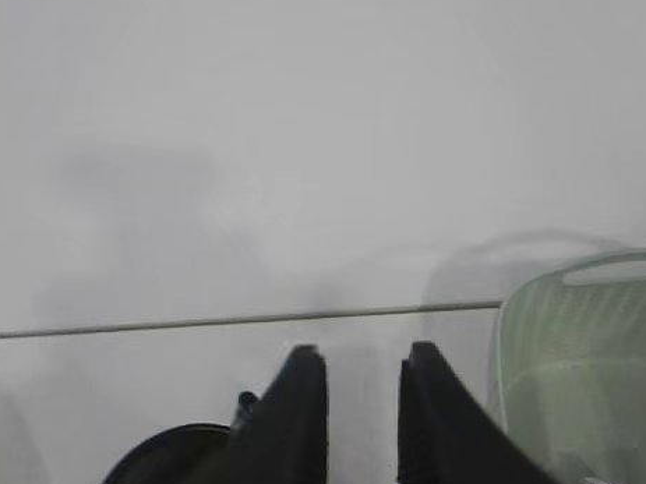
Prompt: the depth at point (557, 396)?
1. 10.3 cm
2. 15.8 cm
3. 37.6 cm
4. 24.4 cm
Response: 3. 37.6 cm

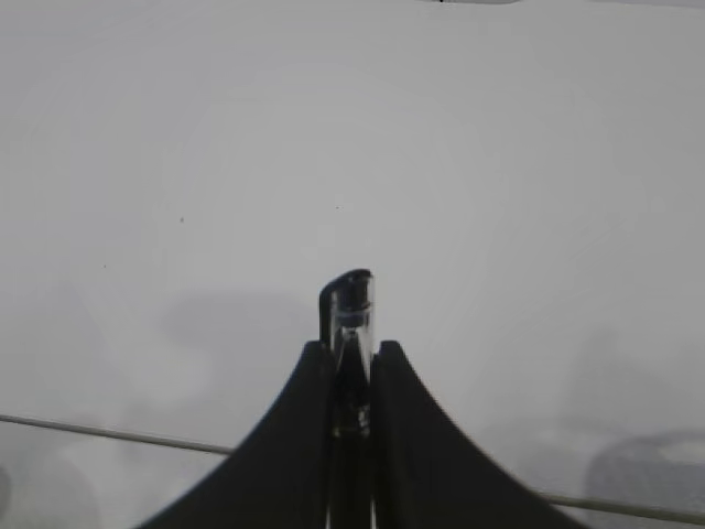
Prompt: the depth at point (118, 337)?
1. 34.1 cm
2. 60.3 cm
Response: 1. 34.1 cm

